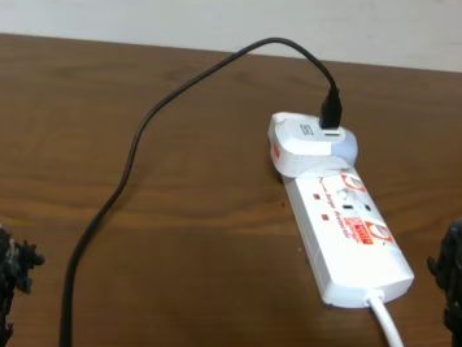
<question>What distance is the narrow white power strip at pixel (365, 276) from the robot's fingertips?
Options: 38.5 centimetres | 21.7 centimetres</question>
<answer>21.7 centimetres</answer>
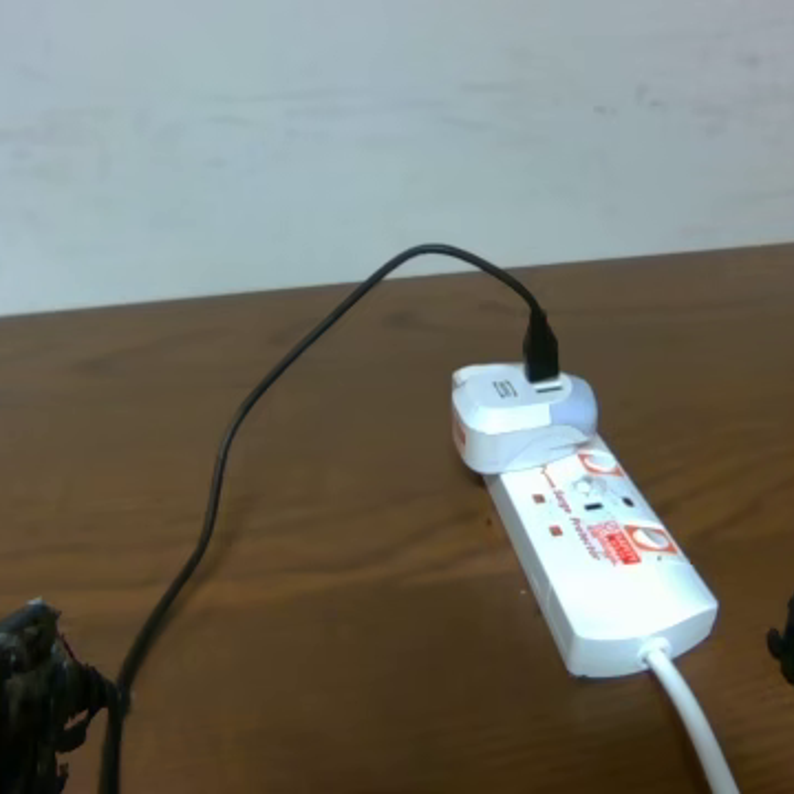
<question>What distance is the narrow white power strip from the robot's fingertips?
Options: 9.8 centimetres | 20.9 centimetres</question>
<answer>20.9 centimetres</answer>
